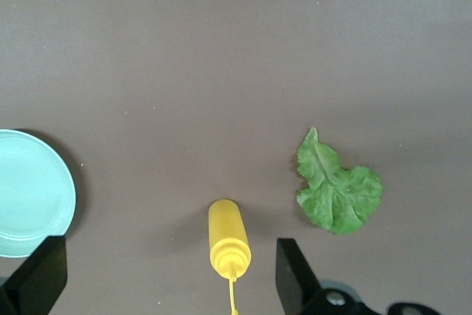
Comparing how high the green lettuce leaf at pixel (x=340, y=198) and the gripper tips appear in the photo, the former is higher.
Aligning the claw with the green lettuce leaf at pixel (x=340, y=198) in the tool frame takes 0.227 meters to the right and 0.105 meters down.
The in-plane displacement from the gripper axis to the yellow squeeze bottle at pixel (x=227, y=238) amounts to 0.048 meters to the right and 0.113 meters down.
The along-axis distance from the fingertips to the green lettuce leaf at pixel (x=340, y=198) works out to 0.357 meters.
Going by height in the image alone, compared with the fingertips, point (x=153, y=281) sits lower.
